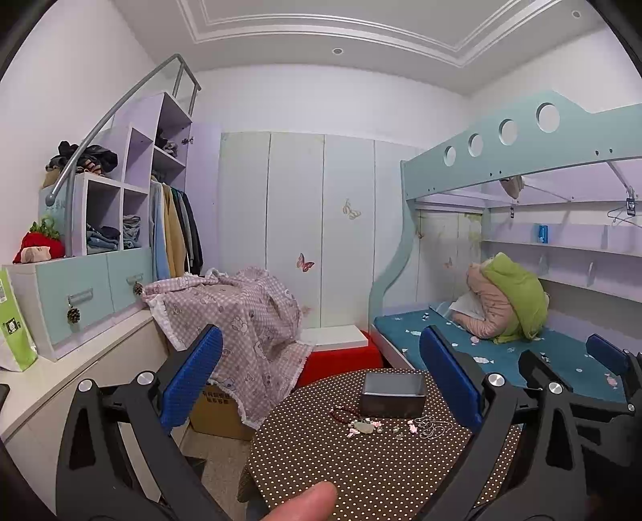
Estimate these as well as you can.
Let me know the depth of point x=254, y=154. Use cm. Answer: Somewhere near 162.5 cm.
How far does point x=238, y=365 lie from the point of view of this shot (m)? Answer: 0.968 m, roughly.
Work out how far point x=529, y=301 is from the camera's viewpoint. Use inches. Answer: About 43.5 in.
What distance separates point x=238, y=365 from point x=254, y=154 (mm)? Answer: It's about 1389 mm.
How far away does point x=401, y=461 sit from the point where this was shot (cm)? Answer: Roughly 31.2 cm.
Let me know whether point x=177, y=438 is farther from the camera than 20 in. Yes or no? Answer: Yes.
